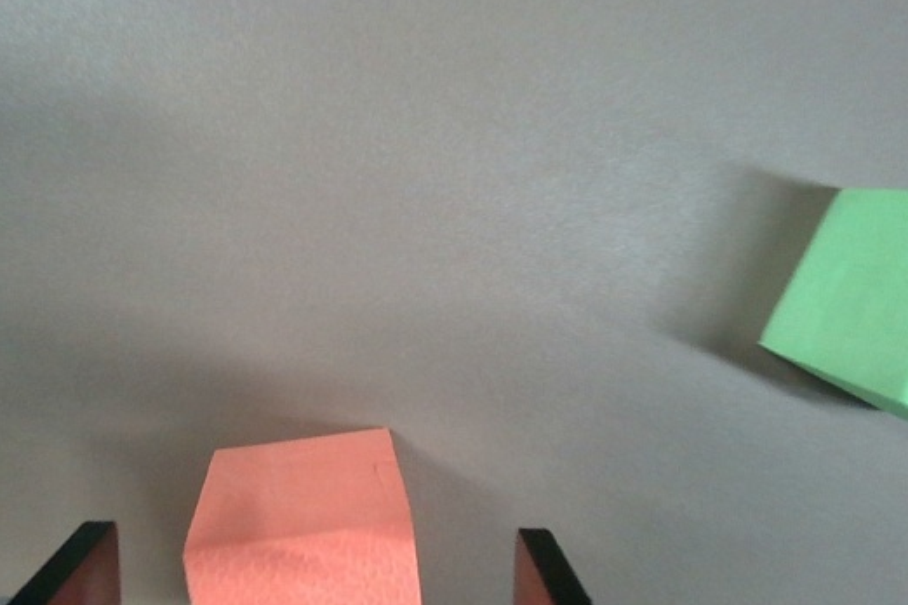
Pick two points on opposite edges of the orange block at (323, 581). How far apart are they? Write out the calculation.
Real size: about 5.7 cm
Edges: (191, 598), (417, 570)
Size in pixels = sqrt((417 - 191)^2 + (598 - 570)^2) = 228 px
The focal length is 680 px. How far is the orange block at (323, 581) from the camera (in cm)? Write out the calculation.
Distance = focal length * real size / size in pixels = 680 * 5.7 / 228 = 17.0 cm
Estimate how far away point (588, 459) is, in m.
0.235
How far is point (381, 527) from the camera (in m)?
0.167
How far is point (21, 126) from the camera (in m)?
0.203
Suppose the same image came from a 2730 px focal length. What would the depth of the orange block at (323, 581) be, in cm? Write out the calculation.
Distance = focal length * real size / size in pixels = 2730 * 5.7 / 228 = 68.2 cm
